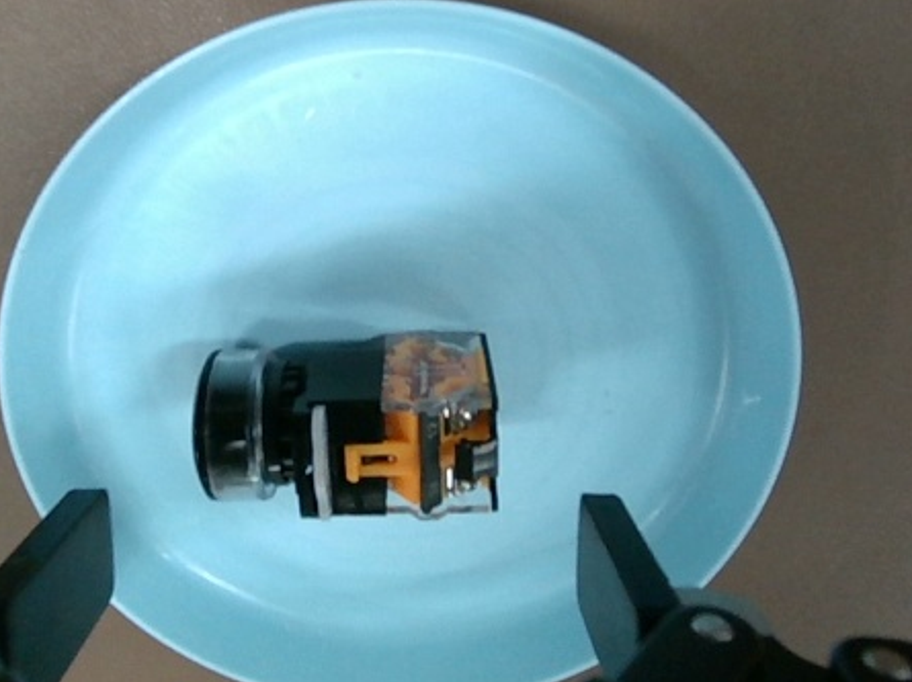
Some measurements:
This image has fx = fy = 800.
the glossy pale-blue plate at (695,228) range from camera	181 mm
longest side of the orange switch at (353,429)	66 mm
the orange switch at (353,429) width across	40 mm
